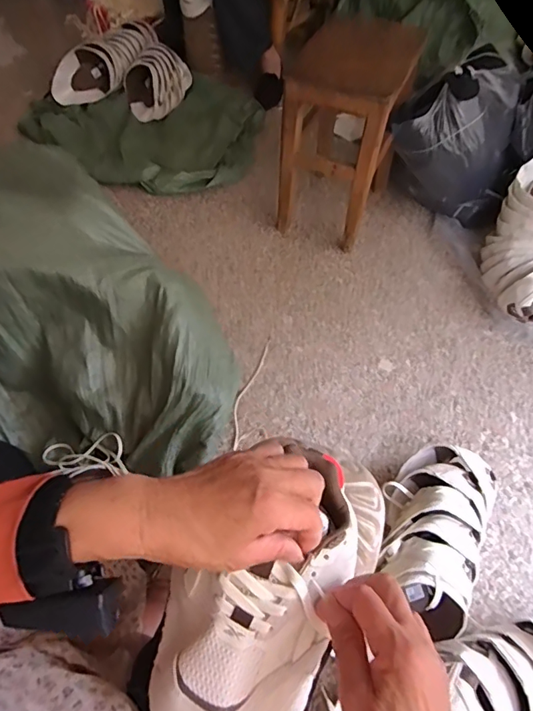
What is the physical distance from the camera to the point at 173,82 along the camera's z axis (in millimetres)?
1490

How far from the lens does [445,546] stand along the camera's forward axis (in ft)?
2.287

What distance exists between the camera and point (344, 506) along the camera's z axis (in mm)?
383

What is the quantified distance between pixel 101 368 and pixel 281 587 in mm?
632

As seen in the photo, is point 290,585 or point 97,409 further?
point 97,409

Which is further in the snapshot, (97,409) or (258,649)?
(97,409)

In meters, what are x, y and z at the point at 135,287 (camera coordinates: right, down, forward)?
(-0.238, -0.125, 0.825)

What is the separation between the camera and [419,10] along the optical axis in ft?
4.605

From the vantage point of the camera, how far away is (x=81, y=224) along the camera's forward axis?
0.807 m

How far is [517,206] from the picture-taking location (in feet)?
3.611

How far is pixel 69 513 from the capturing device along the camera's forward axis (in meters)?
0.269

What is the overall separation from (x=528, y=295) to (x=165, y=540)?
100.1cm

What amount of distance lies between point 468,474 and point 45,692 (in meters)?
0.695

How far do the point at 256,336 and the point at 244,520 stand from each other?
78.8 centimetres

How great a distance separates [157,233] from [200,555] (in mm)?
1064

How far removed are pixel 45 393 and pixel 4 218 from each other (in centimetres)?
32.1

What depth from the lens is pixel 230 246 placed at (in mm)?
1200

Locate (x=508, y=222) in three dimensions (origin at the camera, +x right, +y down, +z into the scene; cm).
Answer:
(58.5, -32.1, 109.5)

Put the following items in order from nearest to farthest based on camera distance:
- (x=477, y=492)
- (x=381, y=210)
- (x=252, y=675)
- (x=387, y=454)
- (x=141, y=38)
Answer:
1. (x=252, y=675)
2. (x=477, y=492)
3. (x=387, y=454)
4. (x=381, y=210)
5. (x=141, y=38)

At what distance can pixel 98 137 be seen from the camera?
136.3cm

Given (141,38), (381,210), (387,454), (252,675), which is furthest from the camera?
(141,38)

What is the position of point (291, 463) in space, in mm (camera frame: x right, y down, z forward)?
(18, 80, 334)

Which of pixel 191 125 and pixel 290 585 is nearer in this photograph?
pixel 290 585
